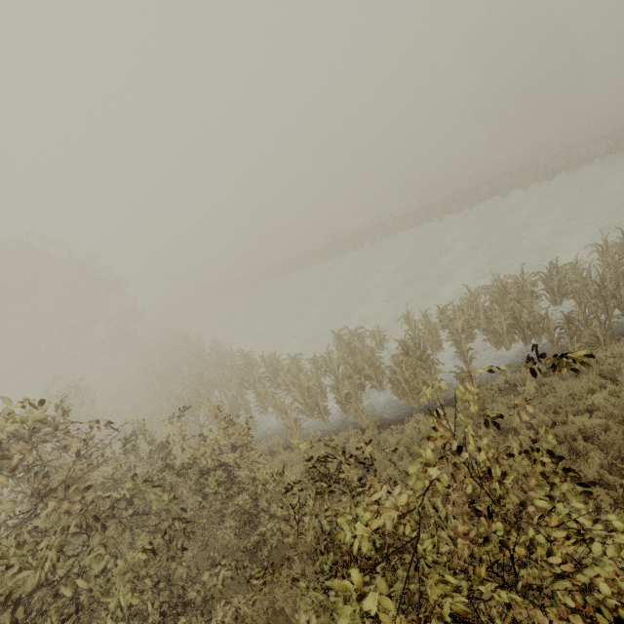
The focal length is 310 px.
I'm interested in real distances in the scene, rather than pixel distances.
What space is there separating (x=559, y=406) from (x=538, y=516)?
24.4ft

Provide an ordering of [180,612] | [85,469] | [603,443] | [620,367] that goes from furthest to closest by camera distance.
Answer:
[620,367]
[603,443]
[85,469]
[180,612]

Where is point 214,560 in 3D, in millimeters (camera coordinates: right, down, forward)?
(-2546, 6512, 8188)

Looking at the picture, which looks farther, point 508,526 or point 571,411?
point 571,411

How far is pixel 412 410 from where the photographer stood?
9.96 meters

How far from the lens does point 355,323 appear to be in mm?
19219

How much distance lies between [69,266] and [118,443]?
19969 millimetres

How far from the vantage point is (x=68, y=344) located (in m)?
26.5

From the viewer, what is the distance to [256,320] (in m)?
29.2

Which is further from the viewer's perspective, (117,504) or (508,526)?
(117,504)

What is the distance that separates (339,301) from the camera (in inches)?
945

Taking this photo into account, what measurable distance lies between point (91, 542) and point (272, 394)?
752cm

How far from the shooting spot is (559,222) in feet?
63.8

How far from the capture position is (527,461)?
9.95 feet

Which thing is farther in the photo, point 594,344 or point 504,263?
point 504,263

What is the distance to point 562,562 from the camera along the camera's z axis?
211 cm

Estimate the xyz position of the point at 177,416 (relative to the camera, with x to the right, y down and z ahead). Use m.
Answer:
(-2.92, 2.29, 6.80)

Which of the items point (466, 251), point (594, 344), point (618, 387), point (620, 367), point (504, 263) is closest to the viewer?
point (618, 387)
